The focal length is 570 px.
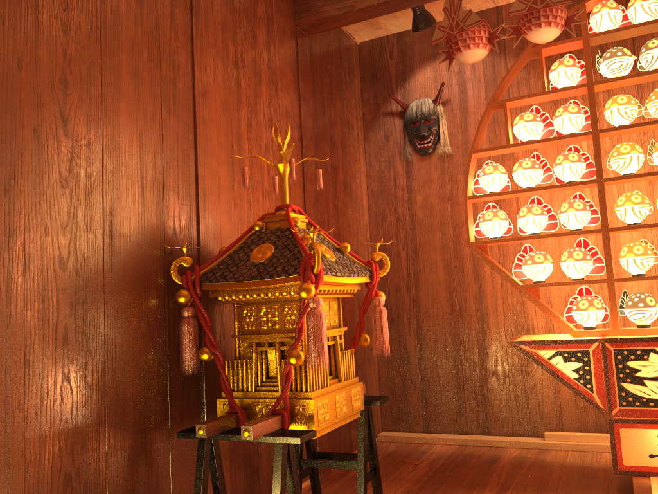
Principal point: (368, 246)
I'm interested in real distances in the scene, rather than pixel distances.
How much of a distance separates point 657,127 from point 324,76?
1.75 meters

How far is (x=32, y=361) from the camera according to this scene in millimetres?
1488

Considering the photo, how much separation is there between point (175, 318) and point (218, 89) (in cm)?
96

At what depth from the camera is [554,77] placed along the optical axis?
8.59 ft

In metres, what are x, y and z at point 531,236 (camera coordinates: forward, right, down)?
(2.61, 0.75, -0.05)

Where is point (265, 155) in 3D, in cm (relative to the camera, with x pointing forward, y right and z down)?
(260, -47, -42)

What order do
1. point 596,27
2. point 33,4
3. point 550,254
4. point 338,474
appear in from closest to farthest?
point 33,4 < point 596,27 < point 338,474 < point 550,254

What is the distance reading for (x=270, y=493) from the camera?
93.9 inches

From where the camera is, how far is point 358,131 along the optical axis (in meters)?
3.61

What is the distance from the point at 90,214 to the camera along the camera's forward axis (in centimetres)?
170

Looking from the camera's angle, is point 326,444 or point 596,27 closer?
point 596,27

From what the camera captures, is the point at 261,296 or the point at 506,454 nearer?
the point at 261,296

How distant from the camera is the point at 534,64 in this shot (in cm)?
327

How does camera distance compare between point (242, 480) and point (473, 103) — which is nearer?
point (242, 480)

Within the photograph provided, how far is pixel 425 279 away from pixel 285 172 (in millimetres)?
1561

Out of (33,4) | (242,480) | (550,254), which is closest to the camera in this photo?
(33,4)

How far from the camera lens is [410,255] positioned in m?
3.50

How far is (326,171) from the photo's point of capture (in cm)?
315

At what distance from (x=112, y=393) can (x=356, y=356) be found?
5.65 ft

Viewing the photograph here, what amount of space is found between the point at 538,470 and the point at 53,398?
209 centimetres

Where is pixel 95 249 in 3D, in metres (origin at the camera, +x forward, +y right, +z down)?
(1.70, -0.82, 0.01)

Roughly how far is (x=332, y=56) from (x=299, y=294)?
207 centimetres

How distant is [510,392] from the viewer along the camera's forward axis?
10.5ft
